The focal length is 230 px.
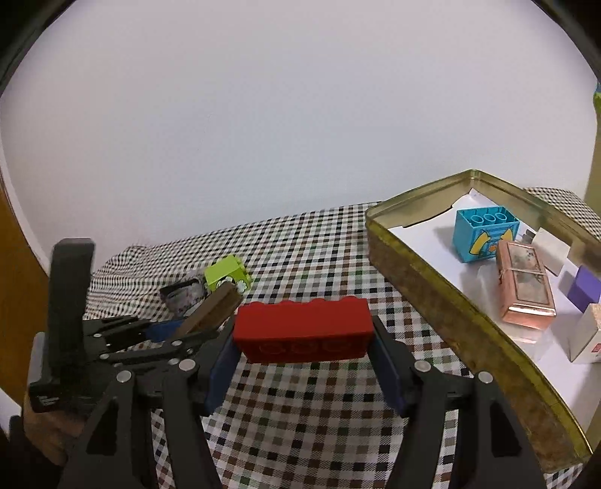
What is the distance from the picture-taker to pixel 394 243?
0.165m

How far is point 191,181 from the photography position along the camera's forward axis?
0.346 meters

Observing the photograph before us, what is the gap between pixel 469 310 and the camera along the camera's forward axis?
0.102 m

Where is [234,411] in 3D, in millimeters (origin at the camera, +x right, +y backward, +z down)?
(-50, -136, 112)

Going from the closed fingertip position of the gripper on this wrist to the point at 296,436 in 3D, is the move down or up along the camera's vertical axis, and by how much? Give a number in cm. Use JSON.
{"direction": "down", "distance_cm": 7.6}

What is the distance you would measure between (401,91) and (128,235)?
0.620 m

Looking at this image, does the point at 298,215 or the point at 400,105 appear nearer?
the point at 400,105

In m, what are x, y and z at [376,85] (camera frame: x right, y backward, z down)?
(0.092, -0.222, -0.218)

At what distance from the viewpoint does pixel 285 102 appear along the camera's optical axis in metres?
0.254

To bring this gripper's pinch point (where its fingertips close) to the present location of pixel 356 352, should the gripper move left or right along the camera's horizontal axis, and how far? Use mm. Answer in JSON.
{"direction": "right", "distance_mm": 26}

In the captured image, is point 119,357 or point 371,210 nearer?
point 119,357

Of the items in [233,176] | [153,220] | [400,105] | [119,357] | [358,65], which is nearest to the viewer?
[119,357]

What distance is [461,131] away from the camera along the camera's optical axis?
232mm

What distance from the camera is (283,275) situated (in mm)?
243

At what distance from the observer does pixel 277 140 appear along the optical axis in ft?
0.955

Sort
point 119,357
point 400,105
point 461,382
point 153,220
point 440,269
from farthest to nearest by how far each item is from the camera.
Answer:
point 153,220
point 400,105
point 440,269
point 119,357
point 461,382

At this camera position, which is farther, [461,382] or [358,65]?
[358,65]

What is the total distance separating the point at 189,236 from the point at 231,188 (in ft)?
0.491

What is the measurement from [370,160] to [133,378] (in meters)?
0.331

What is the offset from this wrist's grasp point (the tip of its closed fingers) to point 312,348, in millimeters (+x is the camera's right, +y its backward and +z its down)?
(3, 26, 6)

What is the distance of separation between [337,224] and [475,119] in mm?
264

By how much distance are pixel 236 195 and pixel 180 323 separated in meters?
0.242

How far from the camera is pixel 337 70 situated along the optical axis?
0.710 feet

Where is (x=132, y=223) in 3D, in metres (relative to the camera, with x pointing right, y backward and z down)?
(-0.394, -0.423, -0.079)

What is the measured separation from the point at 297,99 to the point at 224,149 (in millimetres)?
133

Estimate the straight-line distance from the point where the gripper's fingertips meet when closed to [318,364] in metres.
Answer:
0.049

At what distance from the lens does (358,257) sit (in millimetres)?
236
